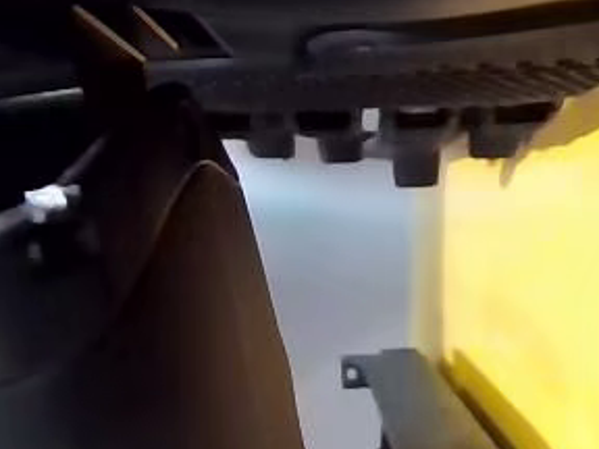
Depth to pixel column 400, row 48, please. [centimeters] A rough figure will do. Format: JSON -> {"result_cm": 7}
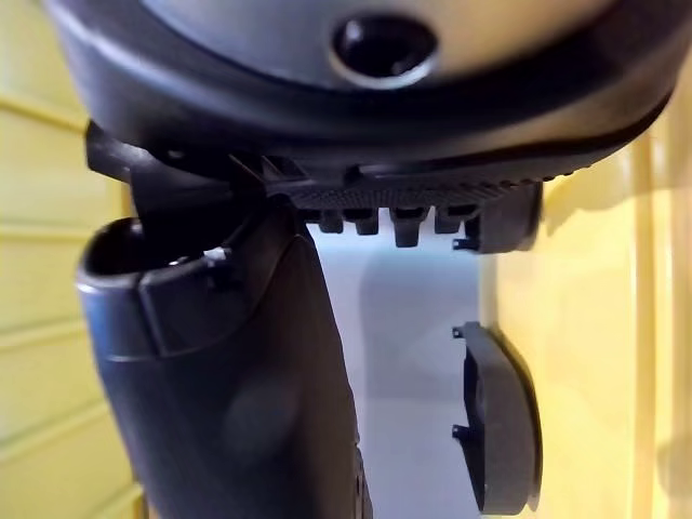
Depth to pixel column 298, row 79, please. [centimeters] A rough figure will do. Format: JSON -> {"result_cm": 5}
